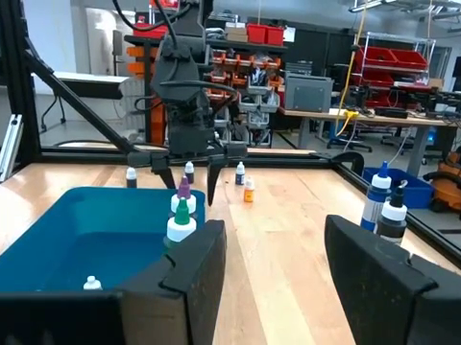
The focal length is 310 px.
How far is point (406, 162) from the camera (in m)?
3.46
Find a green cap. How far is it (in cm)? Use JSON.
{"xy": [181, 217], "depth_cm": 29.5}
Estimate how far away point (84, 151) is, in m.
0.74
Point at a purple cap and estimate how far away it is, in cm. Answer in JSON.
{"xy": [183, 188], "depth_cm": 34.4}
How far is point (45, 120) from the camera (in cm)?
348.4
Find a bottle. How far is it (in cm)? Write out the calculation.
Pixel: (391, 226)
Edge pixels: (383, 208), (405, 217)
Apparent span = √((405 - 383)² + (217 - 208)²) = 24 px
Actual span ≈ 2.7 cm
Distance from the camera = focal length × actual span / apparent span = 310 × 2.7 / 24 = 34.9 cm
